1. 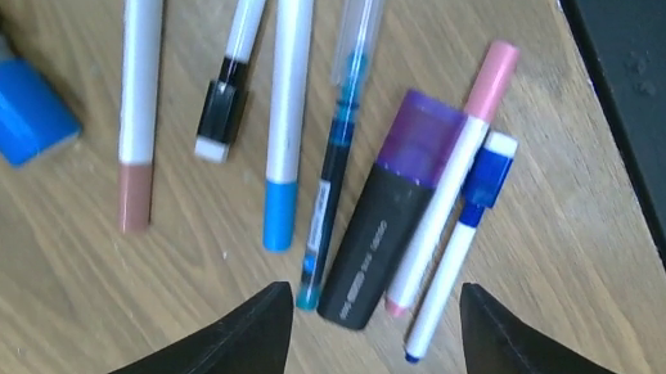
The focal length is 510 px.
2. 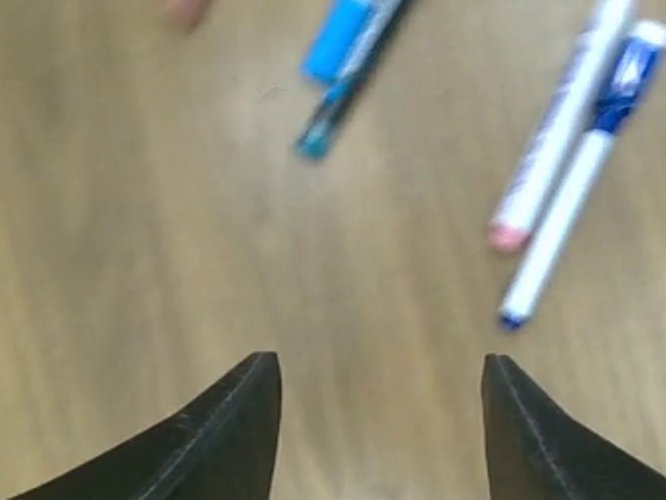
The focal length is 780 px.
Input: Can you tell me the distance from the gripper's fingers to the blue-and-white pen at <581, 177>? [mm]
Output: about 131 millimeters
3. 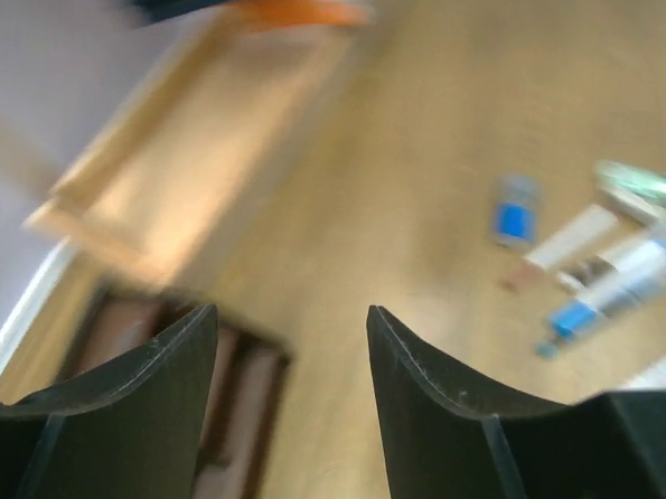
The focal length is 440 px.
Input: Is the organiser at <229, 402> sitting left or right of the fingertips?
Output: left
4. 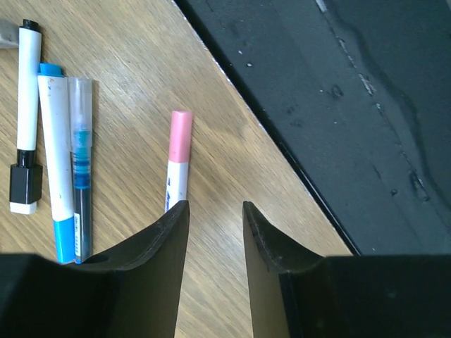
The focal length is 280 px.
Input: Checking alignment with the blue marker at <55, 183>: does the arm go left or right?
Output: left
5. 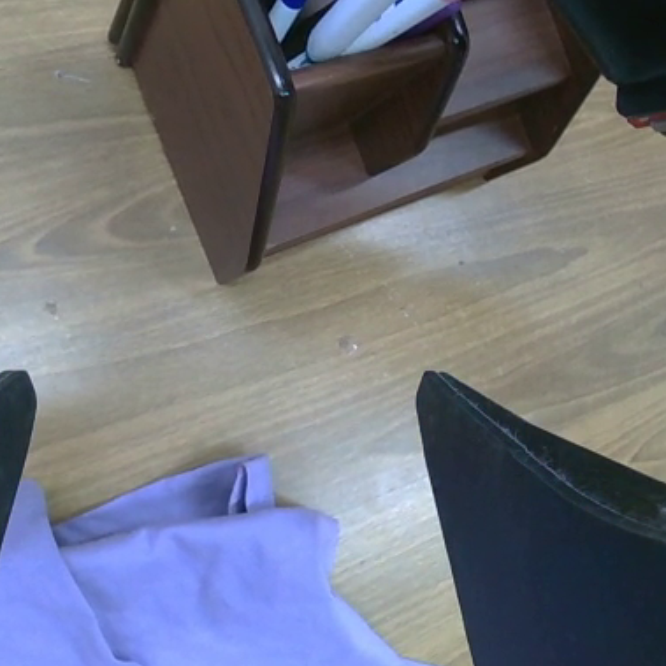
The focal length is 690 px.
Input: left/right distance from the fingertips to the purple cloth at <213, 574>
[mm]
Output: 10 millimeters left
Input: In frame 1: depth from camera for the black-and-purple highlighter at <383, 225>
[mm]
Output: about 207 millimeters
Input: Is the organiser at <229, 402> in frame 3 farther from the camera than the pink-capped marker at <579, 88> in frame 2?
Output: yep
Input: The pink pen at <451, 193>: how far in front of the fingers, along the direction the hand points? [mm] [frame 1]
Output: about 65 millimeters
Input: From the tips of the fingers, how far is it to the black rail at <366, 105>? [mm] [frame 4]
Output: about 115 millimeters
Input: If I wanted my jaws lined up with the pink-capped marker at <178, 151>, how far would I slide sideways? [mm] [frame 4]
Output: 23 millimeters left
